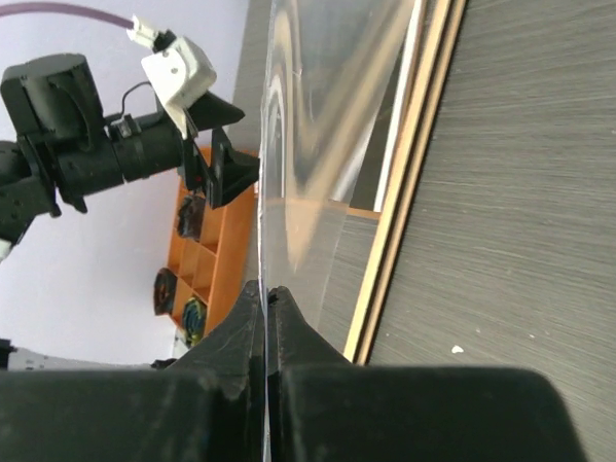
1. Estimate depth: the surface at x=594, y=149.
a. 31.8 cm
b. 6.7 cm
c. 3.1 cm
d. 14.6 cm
a. 31.8 cm
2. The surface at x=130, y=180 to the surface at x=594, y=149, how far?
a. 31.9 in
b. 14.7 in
b. 14.7 in
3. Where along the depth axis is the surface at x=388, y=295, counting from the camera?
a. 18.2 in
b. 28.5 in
a. 18.2 in
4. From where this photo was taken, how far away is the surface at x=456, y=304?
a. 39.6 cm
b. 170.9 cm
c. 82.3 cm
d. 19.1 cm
a. 39.6 cm
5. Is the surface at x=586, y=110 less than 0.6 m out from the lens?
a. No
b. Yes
b. Yes
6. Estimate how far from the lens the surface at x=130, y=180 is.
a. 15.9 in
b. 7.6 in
a. 15.9 in
